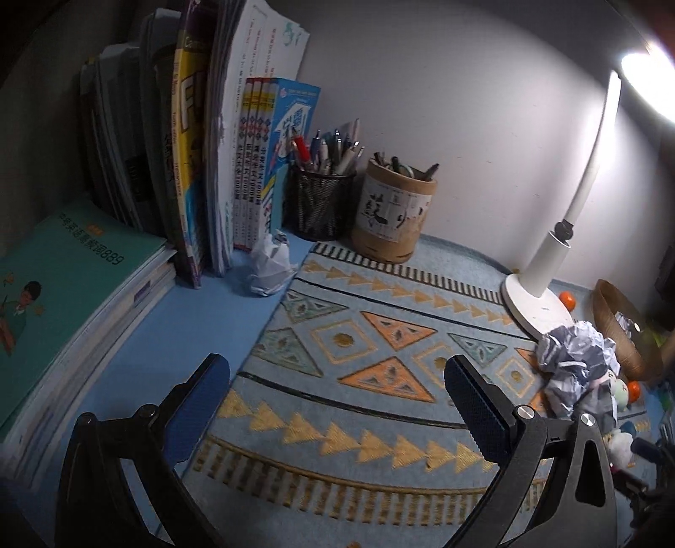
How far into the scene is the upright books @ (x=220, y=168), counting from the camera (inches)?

7.7 in

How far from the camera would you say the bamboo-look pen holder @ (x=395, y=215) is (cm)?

30.4 cm

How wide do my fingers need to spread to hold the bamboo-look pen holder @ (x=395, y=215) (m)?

0.087 m

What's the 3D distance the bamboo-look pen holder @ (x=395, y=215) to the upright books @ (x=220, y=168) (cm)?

20.5 cm

